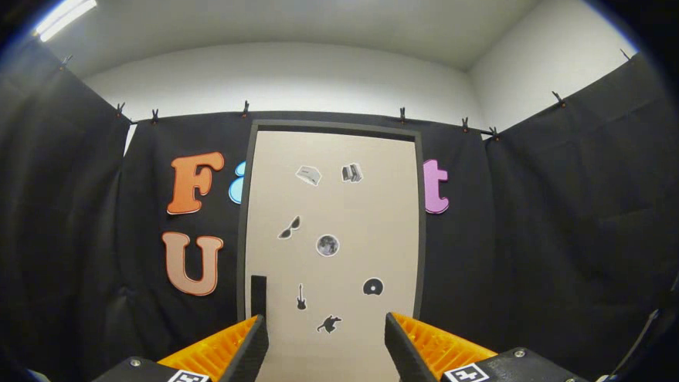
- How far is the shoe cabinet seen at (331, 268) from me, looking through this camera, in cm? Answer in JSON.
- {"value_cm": 45.9}
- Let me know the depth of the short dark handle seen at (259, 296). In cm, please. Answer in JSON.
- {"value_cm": 42.7}
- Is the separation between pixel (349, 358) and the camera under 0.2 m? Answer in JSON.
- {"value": false}
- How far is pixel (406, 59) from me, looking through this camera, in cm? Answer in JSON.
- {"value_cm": 179.4}
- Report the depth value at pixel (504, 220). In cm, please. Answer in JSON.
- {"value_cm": 105.2}
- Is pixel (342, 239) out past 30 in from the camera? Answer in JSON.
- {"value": false}
